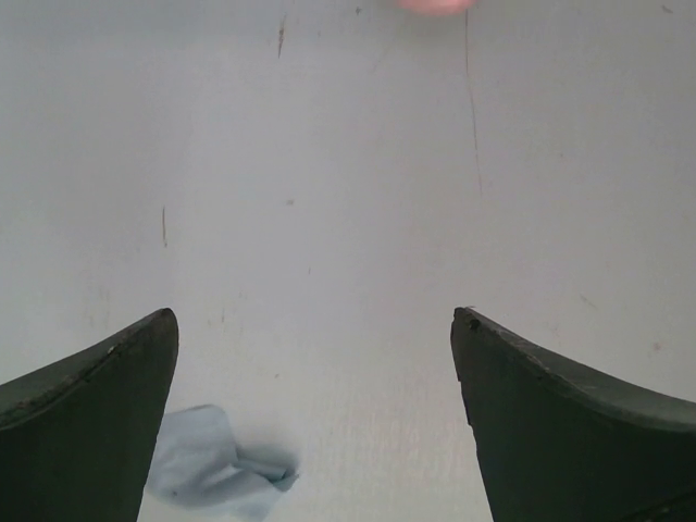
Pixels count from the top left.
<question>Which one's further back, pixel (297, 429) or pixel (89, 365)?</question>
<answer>Pixel (297, 429)</answer>
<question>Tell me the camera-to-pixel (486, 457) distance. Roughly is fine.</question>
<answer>0.12 m</answer>
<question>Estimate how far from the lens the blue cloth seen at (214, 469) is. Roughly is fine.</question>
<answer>0.32 m</answer>
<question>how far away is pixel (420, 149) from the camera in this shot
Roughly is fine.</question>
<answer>0.30 m</answer>
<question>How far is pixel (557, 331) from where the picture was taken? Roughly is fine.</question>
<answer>0.32 m</answer>
